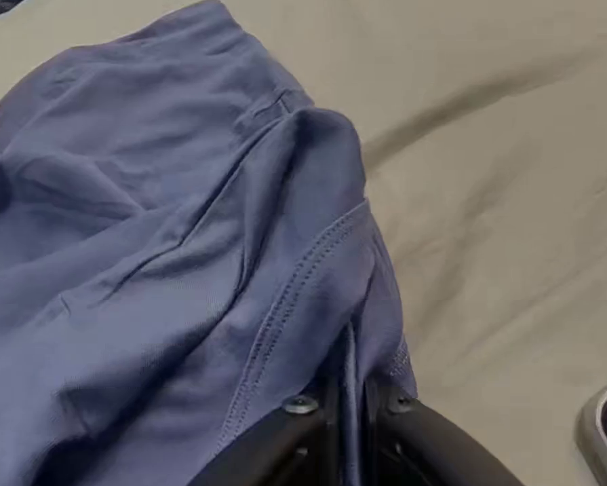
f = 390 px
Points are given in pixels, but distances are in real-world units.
Question: How long would a straight line from the point at (563, 101) to the point at (88, 259) be? Reply in plain English.
Answer: Roughly 227 millimetres in a straight line.

Question: Tell me how far into the scene the point at (88, 259) sits, measured from the camera. Reply in plain English.
Answer: It's roughly 140 millimetres from the lens.

Question: What distance is there between the point at (286, 419) and the point at (126, 234)? Reply in plain English.
Answer: roughly 98 millimetres

Question: Please estimate how far the point at (327, 163) lies from the point at (243, 117). Reply in plain English.
Answer: Approximately 63 millimetres.

Question: checking depth order, the point at (243, 117) or the point at (126, 234) nearer the camera? Reply in plain English.
Answer: The closer one is the point at (126, 234).

